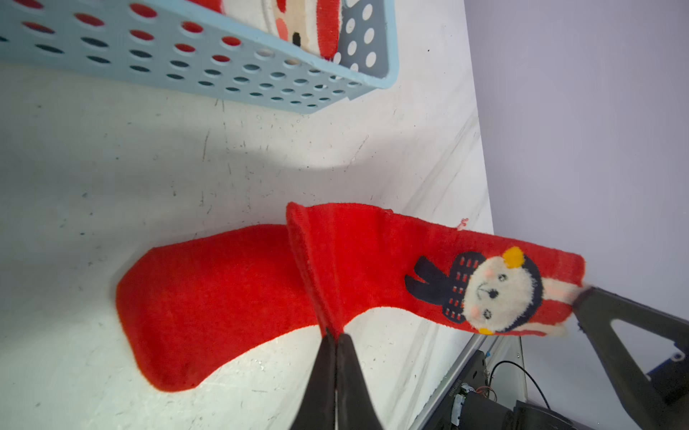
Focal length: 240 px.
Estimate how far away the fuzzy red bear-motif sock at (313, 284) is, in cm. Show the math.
True span ≈ 26.0 cm
Edge pixels: (119, 314), (552, 249)
Span in the image = √((552 - 119)² + (314 - 249)²) = 438 px
Depth = focal length × true span / span in the image = 240 × 26.0 / 438 = 14.2 cm
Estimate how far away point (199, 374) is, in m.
0.147
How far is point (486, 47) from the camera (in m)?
0.478
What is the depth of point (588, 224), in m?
0.431
